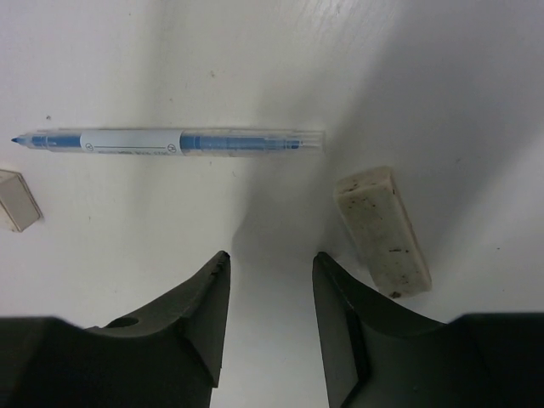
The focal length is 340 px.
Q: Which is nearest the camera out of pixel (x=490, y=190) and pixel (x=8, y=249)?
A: Pixel (x=490, y=190)
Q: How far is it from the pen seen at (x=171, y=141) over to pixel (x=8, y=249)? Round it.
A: 18 centimetres
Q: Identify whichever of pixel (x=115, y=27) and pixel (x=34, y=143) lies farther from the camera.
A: Pixel (x=34, y=143)
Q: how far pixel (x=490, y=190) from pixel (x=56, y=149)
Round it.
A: 18 centimetres
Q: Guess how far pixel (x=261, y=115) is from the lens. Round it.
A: 12 centimetres
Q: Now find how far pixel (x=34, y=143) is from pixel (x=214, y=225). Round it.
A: 9 centimetres
